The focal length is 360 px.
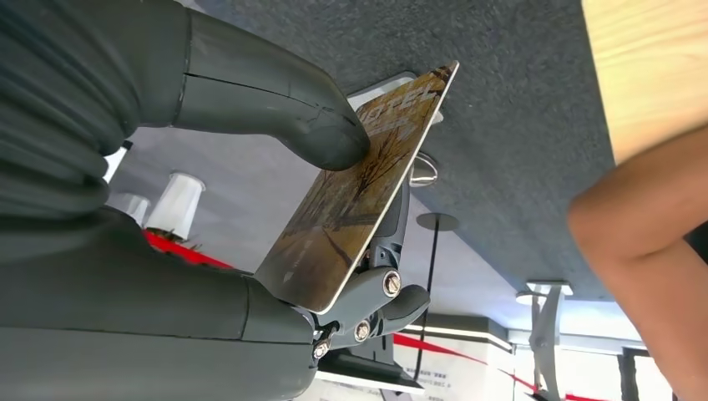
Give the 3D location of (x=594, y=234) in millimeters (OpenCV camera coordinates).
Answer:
(285, 35, 421)

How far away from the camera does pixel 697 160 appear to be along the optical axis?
33.1 cm

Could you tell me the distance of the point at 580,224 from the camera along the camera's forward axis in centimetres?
43.5

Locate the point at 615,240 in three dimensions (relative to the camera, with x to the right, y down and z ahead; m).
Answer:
(0.299, 0.040, 0.405)

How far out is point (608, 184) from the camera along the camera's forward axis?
0.408m

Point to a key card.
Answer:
[359,192]

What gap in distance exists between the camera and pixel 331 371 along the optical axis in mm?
890

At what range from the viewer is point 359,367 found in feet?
3.173

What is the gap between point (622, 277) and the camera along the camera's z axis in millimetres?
428

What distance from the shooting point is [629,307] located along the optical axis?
1.442ft

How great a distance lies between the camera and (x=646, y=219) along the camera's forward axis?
37.1 cm
